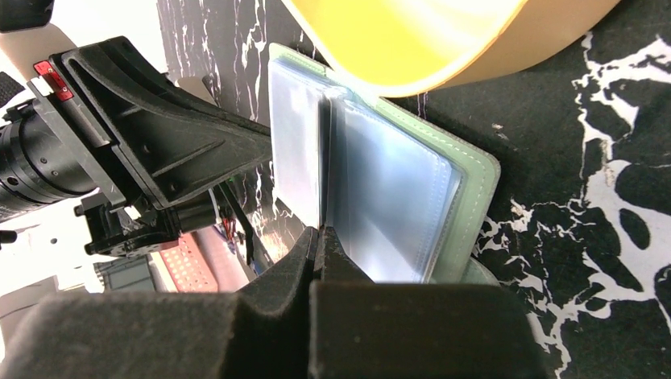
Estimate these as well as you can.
Question: Find the distance between the spot at pixel <637, 303> and the camera.
[1] 0.086 meters
[2] 0.190 meters
[3] 0.128 meters
Answer: 1

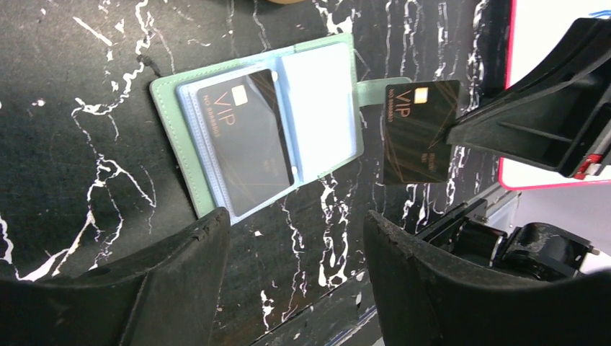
Question: Find the distance between the spot at pixel <181, 251> and the camera.
[1] 0.089 meters
[2] 0.043 meters
[3] 0.184 meters
[4] 0.021 meters
Answer: 1

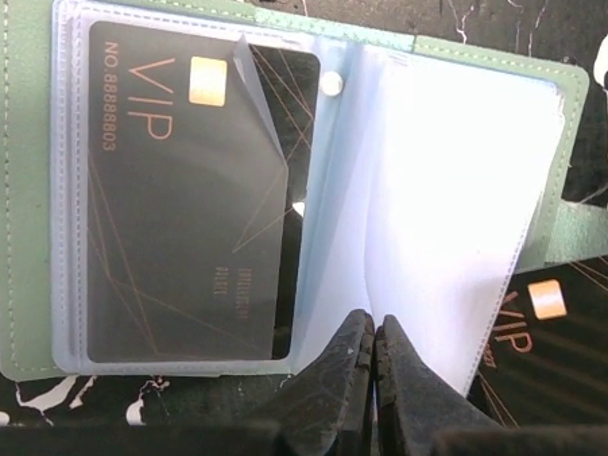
Question: Find the distance between the spot at pixel <371, 81> and the camera.
[1] 0.111 meters
[2] 0.055 meters
[3] 0.157 meters
[4] 0.078 meters
Answer: 3

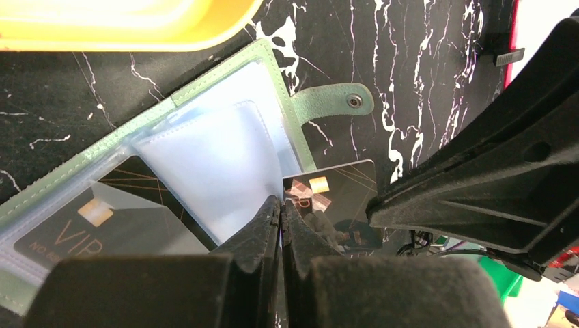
Question: Find the distance between the spot at pixel <203, 295> and the camera.
[1] 0.017 meters
[2] 0.056 meters
[3] 0.031 meters
Answer: 3

